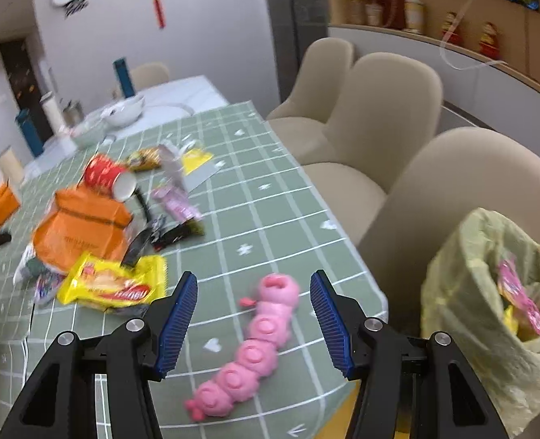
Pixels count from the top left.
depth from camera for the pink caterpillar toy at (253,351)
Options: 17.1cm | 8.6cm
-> 17.1cm
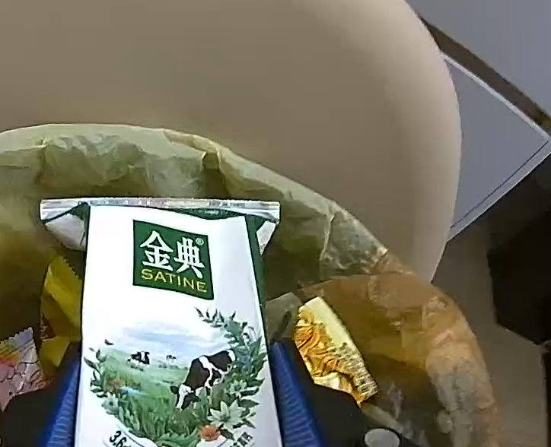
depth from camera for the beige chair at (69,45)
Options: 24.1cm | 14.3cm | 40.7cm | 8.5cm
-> 14.3cm
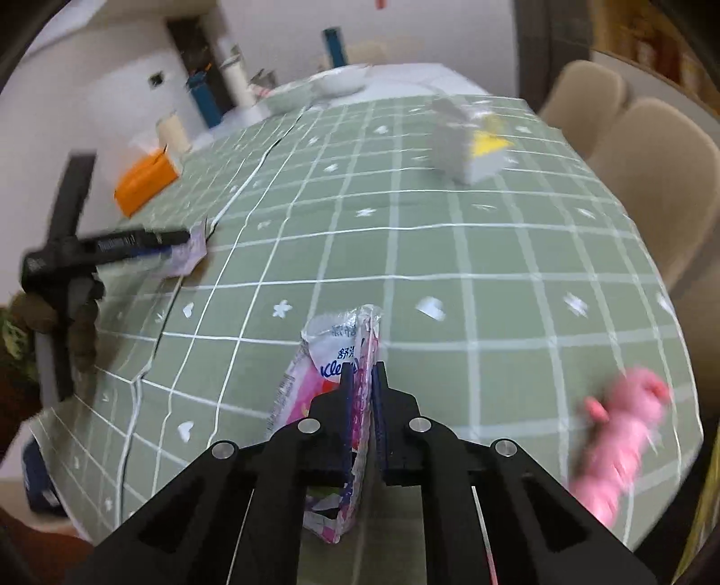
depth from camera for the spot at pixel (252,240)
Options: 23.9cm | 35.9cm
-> 23.9cm
